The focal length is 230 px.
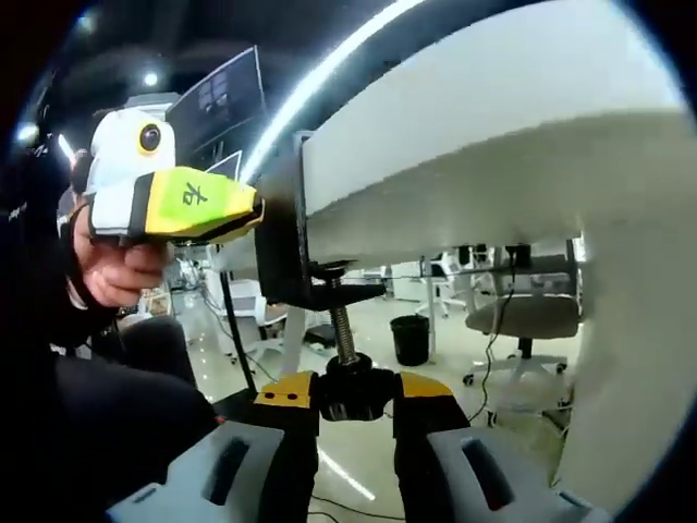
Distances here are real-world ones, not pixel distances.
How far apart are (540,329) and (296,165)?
3.050 feet

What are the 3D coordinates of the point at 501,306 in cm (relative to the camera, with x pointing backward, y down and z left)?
(-60.4, 14.3, -44.0)

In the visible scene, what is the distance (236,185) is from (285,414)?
83mm

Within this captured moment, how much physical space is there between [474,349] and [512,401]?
682mm

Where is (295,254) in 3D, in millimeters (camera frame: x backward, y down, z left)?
(-63, -2, 18)

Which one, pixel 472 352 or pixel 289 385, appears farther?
pixel 472 352

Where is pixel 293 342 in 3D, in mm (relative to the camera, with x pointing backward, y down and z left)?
(-686, 265, 212)

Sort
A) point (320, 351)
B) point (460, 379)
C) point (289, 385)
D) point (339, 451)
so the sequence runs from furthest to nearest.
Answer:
point (320, 351)
point (460, 379)
point (339, 451)
point (289, 385)

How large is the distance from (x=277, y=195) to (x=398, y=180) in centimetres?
4.7

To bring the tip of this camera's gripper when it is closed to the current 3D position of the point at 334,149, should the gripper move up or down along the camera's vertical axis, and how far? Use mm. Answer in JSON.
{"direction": "up", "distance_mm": 82}

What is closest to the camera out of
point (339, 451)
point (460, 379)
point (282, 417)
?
point (282, 417)

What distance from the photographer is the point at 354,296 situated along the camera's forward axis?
0.251 feet

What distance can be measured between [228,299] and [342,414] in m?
0.956

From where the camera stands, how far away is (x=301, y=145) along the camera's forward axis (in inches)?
2.44

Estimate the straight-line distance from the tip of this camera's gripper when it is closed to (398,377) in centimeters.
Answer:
3.8

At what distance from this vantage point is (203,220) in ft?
0.217

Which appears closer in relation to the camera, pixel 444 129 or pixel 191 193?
pixel 444 129

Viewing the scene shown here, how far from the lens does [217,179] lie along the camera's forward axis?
6.7 centimetres

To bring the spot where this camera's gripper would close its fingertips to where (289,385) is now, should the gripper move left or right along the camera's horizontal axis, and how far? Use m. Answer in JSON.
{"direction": "left", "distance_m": 0.041}

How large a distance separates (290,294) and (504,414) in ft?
3.556

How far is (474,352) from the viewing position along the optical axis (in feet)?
4.389

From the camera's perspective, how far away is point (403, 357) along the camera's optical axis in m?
1.388

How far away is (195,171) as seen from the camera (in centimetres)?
6.5

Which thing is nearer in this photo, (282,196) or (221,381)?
(282,196)

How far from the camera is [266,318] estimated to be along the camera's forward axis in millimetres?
1435

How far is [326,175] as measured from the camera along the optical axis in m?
0.054

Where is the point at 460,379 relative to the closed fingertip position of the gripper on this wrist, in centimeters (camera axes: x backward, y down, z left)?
(-93.2, 60.3, -54.5)
